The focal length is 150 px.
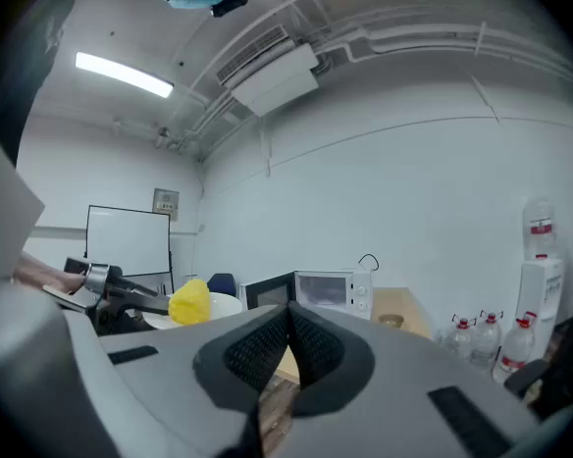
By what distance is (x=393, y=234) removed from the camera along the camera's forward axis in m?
0.917

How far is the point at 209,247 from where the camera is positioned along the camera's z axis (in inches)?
86.49

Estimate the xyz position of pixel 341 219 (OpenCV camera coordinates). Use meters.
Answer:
(0.446, -0.079, 1.142)

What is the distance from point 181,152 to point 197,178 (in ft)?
1.859

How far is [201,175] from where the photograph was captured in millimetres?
2550

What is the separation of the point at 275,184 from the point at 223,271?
1373 mm

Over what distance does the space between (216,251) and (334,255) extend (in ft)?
5.592

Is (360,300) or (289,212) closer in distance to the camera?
(360,300)

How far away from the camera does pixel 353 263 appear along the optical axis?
1.062 m

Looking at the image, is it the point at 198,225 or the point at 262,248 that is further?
the point at 198,225

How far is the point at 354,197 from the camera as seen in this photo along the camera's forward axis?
109.5 centimetres

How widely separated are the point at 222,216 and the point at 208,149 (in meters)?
1.377

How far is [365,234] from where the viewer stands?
3.387 feet

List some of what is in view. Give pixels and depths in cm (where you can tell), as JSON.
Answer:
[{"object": "microwave", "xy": [326, 292], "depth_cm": 76.9}, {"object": "corn", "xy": [189, 303]}]

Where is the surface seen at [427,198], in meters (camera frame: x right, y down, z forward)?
(0.999, -0.216, 0.793)

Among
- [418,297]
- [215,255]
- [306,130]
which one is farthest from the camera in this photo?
[215,255]

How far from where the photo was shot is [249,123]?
6.261ft

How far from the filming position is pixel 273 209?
5.056 ft
